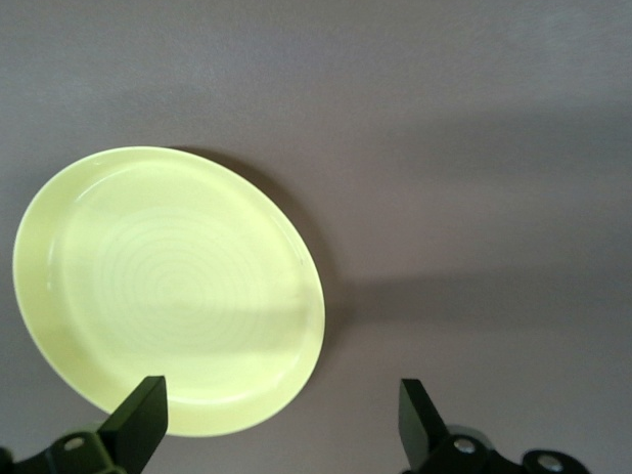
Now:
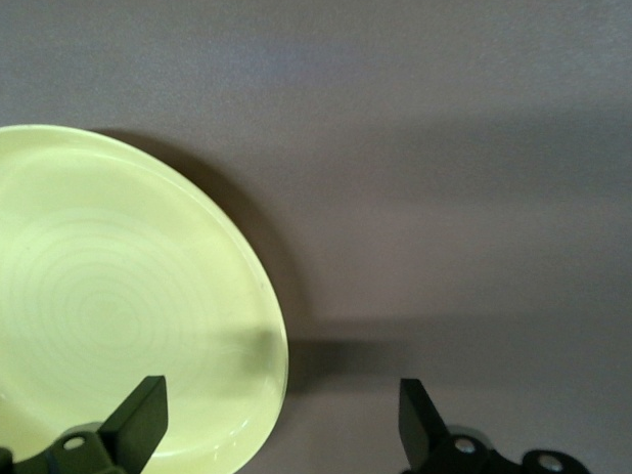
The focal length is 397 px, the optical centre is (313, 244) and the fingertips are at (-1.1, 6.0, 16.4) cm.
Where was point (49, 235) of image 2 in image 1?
[134, 229]
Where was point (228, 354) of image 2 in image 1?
[275, 317]
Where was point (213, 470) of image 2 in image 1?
[259, 410]
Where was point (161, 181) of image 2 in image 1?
[222, 183]
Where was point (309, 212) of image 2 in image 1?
[337, 201]
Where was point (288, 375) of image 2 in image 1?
[324, 330]
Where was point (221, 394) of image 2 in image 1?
[268, 348]
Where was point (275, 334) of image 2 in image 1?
[313, 299]
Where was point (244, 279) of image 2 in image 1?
[288, 257]
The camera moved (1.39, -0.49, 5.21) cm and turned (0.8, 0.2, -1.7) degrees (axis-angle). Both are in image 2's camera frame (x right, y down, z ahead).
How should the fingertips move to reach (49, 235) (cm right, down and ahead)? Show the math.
In image 1: (134, 229)
Lens distortion: small
Without the rotation = (134, 229) rotated by (-0.8, -0.2, 1.7) degrees = (133, 229)
Disparity in x = 133 − 49 = 84 px
Pixels from centre = 133 − 313 = -180 px
Depth = (focal length × move right − pixels from centre × move ahead) / disparity = (397 × 1.39 − (-180) × 5.21) / 84 = (551.83 − (-937.8)) / 84 = 1489.63 / 84 = 17.7 cm
Right of the camera = (x − centre x) × depth / focal length = (49 − 313) × 17.7 / 397 = -11.8 cm
Down from the camera = (y − centre y) × depth / focal length = (235 − 244) × 17.7 / 397 = -0.4 cm
Offset = (right, down, depth) − fingertips = (-11.8, -0.4, 17.7) − (-1.1, 6.0, 16.4) = (-10.7, -6.4, 1.3) cm
Between the fingers? no
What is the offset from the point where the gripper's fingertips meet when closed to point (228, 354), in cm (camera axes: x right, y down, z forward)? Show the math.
In image 1: (275, 317)
Lens distortion: small
Without the rotation = (275, 317) rotated by (-0.8, -0.2, 1.7) degrees = (271, 322)
Disparity in x = 271 − 228 = 43 px
Pixels from centre = 271 − 313 = -42 px
Depth = (focal length × move right − pixels from centre × move ahead) / disparity = (397 × 1.39 − (-42) × 5.21) / 43 = (551.83 − (-218.82)) / 43 = 770.65 / 43 = 17.9 cm
Right of the camera = (x − centre x) × depth / focal length = (228 − 313) × 17.9 / 397 = -3.8 cm
Down from the camera = (y − centre y) × depth / focal length = (354 − 244) × 17.9 / 397 = 5.0 cm
Offset = (right, down, depth) − fingertips = (-3.8, 5.0, 17.9) − (-1.1, 6.0, 16.4) = (-2.7, -1.0, 1.5) cm
Between the fingers? no
